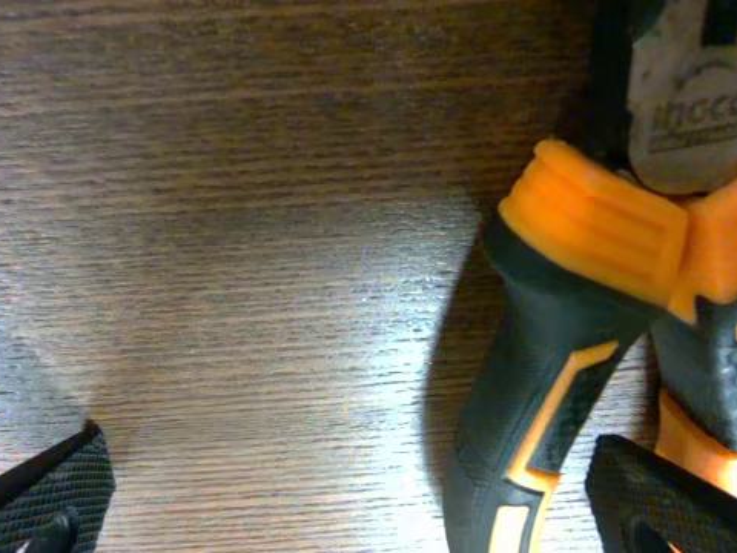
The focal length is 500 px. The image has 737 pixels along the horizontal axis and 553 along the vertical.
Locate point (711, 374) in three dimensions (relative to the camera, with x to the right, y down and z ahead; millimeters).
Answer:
(49, 14, 73)

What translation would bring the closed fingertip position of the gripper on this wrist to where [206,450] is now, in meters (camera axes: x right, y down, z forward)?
(-0.028, 0.001, 0.005)

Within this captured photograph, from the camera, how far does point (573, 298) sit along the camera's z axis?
2.47 inches

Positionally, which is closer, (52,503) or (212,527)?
(52,503)

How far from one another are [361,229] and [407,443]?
0.164 ft

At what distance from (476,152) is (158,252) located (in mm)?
50

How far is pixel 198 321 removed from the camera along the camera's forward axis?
8.3 centimetres

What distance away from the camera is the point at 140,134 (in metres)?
0.066

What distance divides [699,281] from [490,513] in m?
0.049

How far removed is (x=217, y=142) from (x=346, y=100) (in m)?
0.019

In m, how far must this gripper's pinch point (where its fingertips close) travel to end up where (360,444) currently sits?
0.008

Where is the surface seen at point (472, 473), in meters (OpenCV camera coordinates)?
(0.017, 0.033, 0.084)

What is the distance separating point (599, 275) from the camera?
0.201ft

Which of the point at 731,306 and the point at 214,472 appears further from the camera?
the point at 214,472

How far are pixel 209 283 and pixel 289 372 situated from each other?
2.3 centimetres

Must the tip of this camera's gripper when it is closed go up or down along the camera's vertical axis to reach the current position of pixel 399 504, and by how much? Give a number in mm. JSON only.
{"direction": "down", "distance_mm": 18}

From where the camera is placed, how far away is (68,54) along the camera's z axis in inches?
2.37

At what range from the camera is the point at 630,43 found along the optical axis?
0.053 metres

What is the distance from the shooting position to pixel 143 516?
10.8cm

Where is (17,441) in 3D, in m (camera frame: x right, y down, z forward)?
(-0.069, 0.032, 0.093)

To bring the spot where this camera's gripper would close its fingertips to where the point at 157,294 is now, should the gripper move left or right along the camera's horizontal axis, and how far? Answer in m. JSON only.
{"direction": "left", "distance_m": 0.029}

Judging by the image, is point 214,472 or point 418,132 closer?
point 418,132

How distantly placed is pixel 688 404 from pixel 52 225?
0.105 m

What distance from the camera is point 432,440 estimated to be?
0.339 ft

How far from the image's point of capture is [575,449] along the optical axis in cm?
10.9

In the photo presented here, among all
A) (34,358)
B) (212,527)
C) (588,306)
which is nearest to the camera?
(588,306)

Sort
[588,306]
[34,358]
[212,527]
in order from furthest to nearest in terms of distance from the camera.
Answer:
[212,527]
[34,358]
[588,306]
